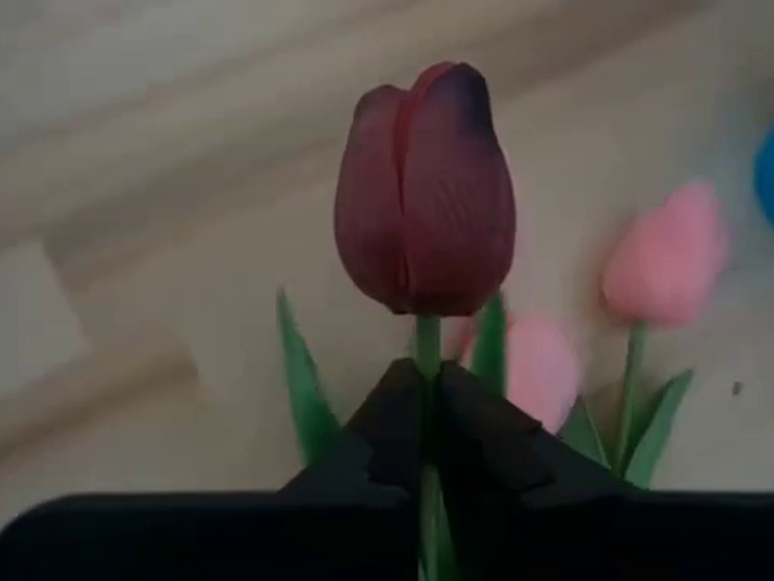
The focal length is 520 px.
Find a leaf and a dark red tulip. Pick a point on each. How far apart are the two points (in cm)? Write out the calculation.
Leaf: pixel (316, 422), depth ≈ 16.8 cm
Dark red tulip: pixel (423, 191), depth ≈ 9.0 cm
Offset across the image ≈ 6.5 cm
Depth offset = 16.8 - 9.0 = 7.8 cm
Total distance = √(offset across the image² + depth offset²) = √(6.5² + 7.8²) = 10.2 cm
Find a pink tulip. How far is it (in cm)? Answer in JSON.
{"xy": [666, 260], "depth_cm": 16.8}
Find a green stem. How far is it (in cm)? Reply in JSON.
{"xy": [639, 330], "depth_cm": 18.6}
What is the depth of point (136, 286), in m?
0.166
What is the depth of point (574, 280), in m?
0.191
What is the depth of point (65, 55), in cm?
17.1
